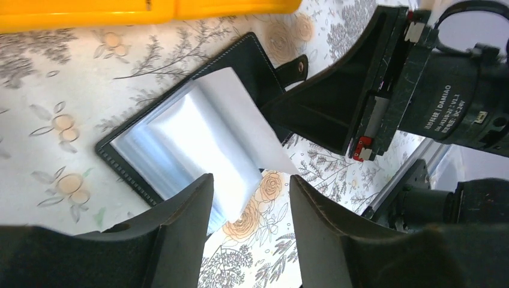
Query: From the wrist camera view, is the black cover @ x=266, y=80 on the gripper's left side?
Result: nope
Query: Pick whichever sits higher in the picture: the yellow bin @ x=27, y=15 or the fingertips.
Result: In the picture, the yellow bin @ x=27, y=15 appears higher than the fingertips.
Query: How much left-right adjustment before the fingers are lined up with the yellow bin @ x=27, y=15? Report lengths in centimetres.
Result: My estimate is 10.3 cm to the left.
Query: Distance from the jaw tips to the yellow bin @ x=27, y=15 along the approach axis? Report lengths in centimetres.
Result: Close to 4.0 cm.
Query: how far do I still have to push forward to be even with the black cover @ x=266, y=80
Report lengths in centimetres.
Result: About 11.8 cm.
